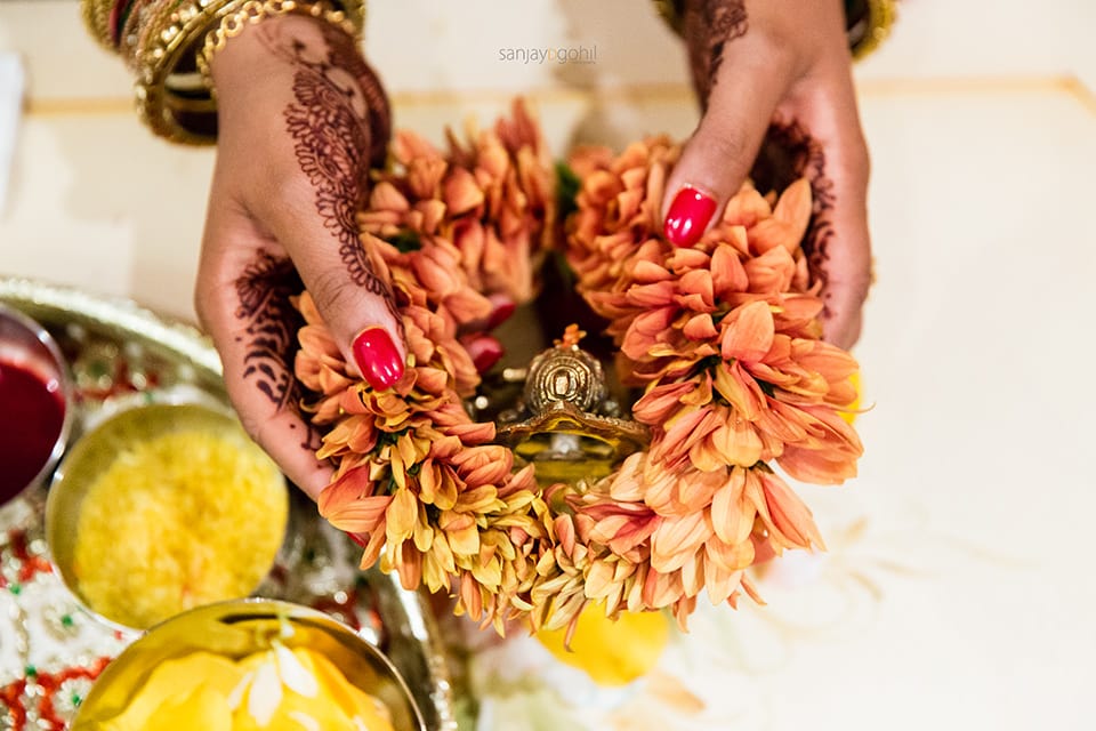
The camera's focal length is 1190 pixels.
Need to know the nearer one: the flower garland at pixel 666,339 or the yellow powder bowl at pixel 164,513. the flower garland
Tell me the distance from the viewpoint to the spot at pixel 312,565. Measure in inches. roughly 17 in
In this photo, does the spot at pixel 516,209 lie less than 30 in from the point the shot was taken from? yes
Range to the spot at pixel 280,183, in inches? roughly 14 in
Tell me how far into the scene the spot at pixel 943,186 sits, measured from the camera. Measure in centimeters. roughly 51 cm
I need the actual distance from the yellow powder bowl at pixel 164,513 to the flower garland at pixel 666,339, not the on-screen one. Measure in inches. roughly 8 in
